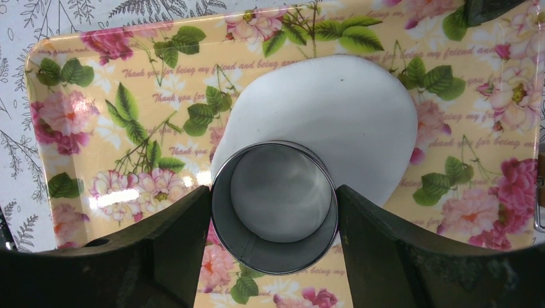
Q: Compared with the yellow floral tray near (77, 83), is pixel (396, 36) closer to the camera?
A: yep
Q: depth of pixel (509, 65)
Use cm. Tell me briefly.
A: The depth of pixel (509, 65) is 15.0cm.
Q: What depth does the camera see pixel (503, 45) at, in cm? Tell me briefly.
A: The depth of pixel (503, 45) is 15.1cm.
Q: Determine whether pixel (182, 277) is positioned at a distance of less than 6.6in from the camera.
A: yep
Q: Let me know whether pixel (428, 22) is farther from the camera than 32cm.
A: nope
